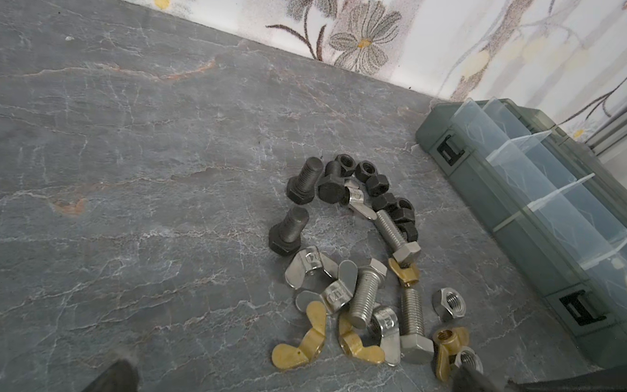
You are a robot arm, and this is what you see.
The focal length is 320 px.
What is the depth value of the spot at pixel (404, 45)? (Unit: centimetres) Leave out the unit. 50.7
Roughly how far is the spot at pixel (363, 362) from the spot at pixel (513, 248) in the actual scene? (Unit: centimetres) Leave out the unit. 22.8
How far back from the lens is the spot at pixel (210, 333)? (Unit: centimetres) Leave out the unit. 19.7
Find the depth of the spot at pixel (578, 188). (Unit: centimetres) Leave out the unit. 40.5
Let me know the depth of the spot at pixel (91, 92). (Unit: centimetres) Leave out the unit. 26.5
depth from camera for the spot at pixel (363, 362)
(Unit: centimetres) Leave out the unit. 22.9
Less than 12cm from the camera: is that where the spot at pixel (114, 177) is? no
Length of the straight line joining the spot at pixel (404, 45) and the spot at pixel (210, 333)? (Unit: centimetres) Leave out the unit. 47.9
